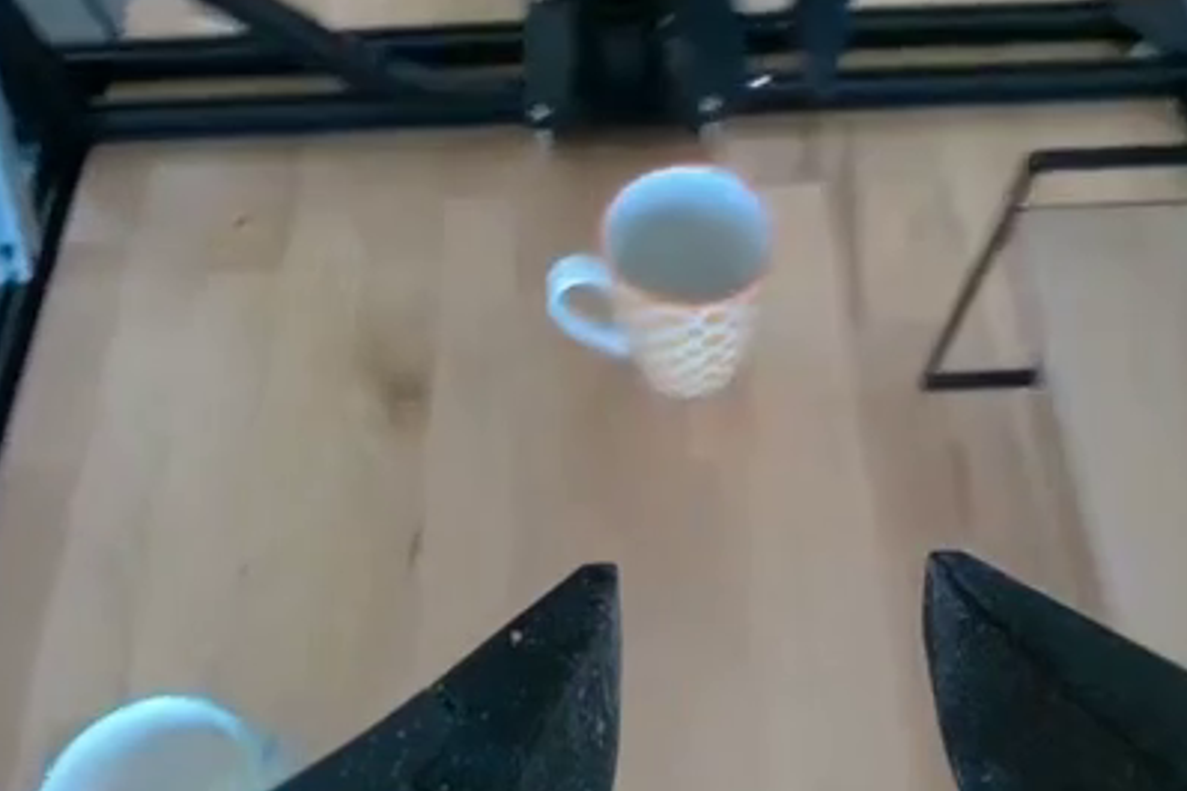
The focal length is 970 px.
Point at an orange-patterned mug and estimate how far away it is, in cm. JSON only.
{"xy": [681, 264], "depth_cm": 47.3}
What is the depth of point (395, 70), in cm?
58.5
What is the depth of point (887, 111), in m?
0.625
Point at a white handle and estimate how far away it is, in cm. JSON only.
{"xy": [583, 273], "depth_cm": 45.8}
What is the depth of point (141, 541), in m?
0.500
